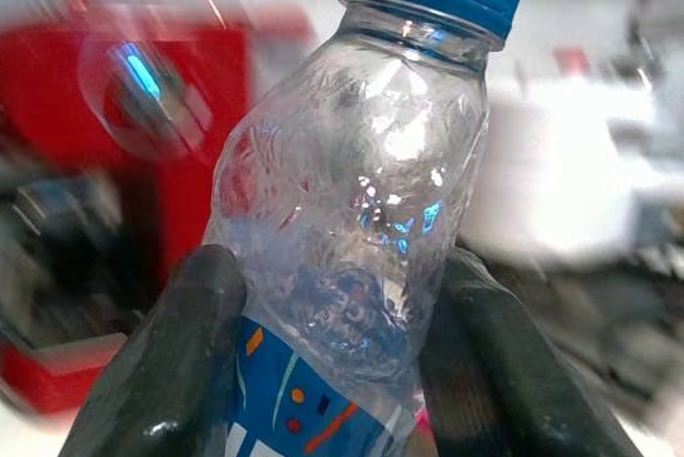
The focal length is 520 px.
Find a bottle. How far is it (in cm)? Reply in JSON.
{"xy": [345, 175], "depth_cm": 8.4}
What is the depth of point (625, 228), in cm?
49.2
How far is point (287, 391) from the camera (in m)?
0.08
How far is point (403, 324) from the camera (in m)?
0.09
